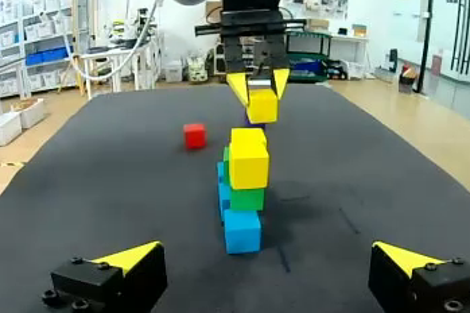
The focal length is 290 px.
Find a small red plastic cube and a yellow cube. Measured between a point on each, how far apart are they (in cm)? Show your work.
Small red plastic cube: pixel (195, 132), depth ~ 42.1 cm
Yellow cube: pixel (261, 99), depth ~ 31.1 cm
Difference across the image ~ 11.1 cm
Depth difference = 42.1 - 31.1 = 11.0 cm
Distance = sqrt(difference across the image**2 + depth difference**2) = sqrt(11.1**2 + 11.0**2) = 15.6 cm
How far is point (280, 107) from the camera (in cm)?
62.3
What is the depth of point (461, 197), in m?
0.33
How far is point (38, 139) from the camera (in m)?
2.02
